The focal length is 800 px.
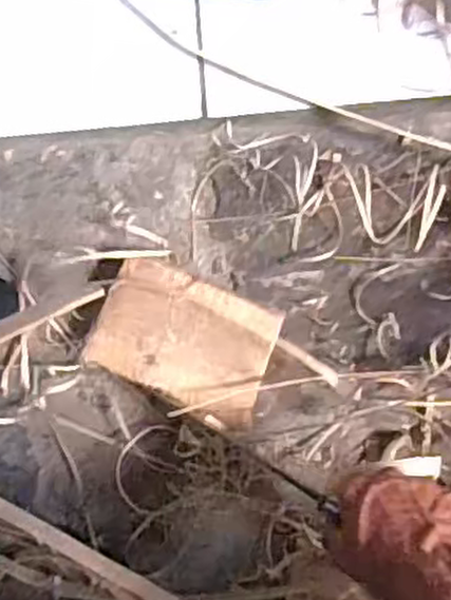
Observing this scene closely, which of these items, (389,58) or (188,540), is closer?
(389,58)

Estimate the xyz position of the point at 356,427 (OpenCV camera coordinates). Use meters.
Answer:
(0.124, 0.119, 0.755)

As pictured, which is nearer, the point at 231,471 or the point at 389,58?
the point at 389,58

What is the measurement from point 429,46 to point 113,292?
13.95 inches

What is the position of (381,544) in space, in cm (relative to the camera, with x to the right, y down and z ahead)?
(10.0, 15.6, 51.4)

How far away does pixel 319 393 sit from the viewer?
0.770m

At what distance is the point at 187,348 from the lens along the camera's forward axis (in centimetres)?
73.3

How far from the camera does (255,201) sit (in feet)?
2.445

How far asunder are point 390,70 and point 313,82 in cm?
6.8

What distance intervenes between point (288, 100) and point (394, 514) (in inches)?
14.50

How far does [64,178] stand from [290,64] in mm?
245

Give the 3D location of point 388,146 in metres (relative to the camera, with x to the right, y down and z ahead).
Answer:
(0.149, -0.142, 0.717)

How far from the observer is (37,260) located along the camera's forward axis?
29.87 inches

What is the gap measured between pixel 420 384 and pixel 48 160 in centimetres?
41.1

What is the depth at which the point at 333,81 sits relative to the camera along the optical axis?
690 mm

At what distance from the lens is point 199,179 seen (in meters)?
0.758

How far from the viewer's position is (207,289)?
0.719m

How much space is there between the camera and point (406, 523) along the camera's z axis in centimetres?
52.0

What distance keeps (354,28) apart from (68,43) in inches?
11.26

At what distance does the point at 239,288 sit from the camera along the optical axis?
0.762 metres
